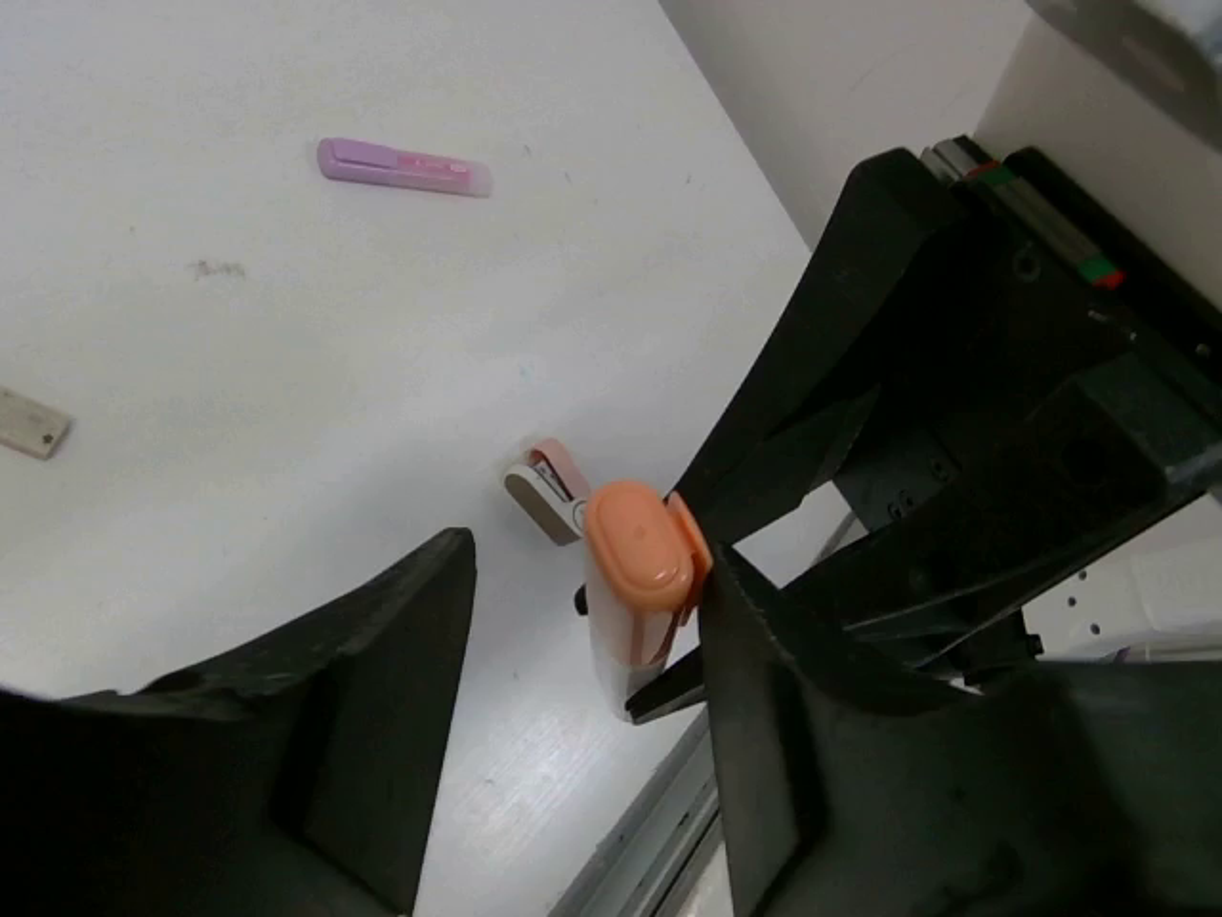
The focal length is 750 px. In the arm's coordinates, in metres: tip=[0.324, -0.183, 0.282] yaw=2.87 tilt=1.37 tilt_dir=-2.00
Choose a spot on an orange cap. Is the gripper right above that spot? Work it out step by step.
Orange cap: at (642, 543)
Going straight down, the gripper lands at: (580, 549)
Gap right in the picture: about -0.007 m (measured in the arm's xy plane; from this camera angle, the point appears right of the landing spot)
Gap up in the picture: about -0.008 m
Picture right, in the arm's axes = (cos(yaw), sin(yaw)) = (cos(2.87), sin(2.87)) = (-0.963, 0.268)
Picture up, in the arm's axes = (-sin(yaw), cos(yaw)) = (-0.268, -0.963)
Move = gap right * picture right + gap up * picture up = -0.007 * (-0.963, 0.268) + (-0.008) * (-0.268, -0.963) = (0.009, 0.006) m
Target = tip + move = (0.324, -0.183) + (0.009, 0.006) = (0.333, -0.177) m
Length of the move = sqrt(0.009^2 + 0.006^2) = 0.011 m
Lined up (within 0.02 m)? 0.011 < 0.02, so yes
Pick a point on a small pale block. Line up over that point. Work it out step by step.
Small pale block: at (31, 425)
Going straight down, the gripper lands at: (580, 549)
Gap right in the picture: about -0.114 m
Gap up in the picture: about 0.100 m
Picture right, in the arm's axes = (cos(yaw), sin(yaw)) = (cos(2.87), sin(2.87)) = (-0.963, 0.268)
Picture up, in the arm's axes = (-sin(yaw), cos(yaw)) = (-0.268, -0.963)
Move = gap right * picture right + gap up * picture up = -0.114 * (-0.963, 0.268) + 0.100 * (-0.268, -0.963) = (0.083, -0.127) m
Target = tip + move = (0.324, -0.183) + (0.083, -0.127) = (0.407, -0.310) m
Length of the move = sqrt(0.083^2 + (-0.127)^2) = 0.152 m
Lined up before the move (within 0.02 m)? 0.152 >= 0.02, so no
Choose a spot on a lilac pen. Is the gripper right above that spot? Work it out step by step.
Lilac pen: at (401, 165)
Going straight down, the gripper lands at: (580, 549)
Gap right in the picture: about 0.019 m (measured in the arm's xy plane; from this camera angle, the point appears left of the landing spot)
Gap up in the picture: about 0.325 m
Picture right, in the arm's axes = (cos(yaw), sin(yaw)) = (cos(2.87), sin(2.87)) = (-0.963, 0.268)
Picture up, in the arm's axes = (-sin(yaw), cos(yaw)) = (-0.268, -0.963)
Move = gap right * picture right + gap up * picture up = 0.019 * (-0.963, 0.268) + 0.325 * (-0.268, -0.963) = (-0.105, -0.308) m
Target = tip + move = (0.324, -0.183) + (-0.105, -0.308) = (0.219, -0.491) m
Length of the move = sqrt((-0.105)^2 + (-0.308)^2) = 0.325 m
Lined up (within 0.02 m)? 0.325 >= 0.02, so no
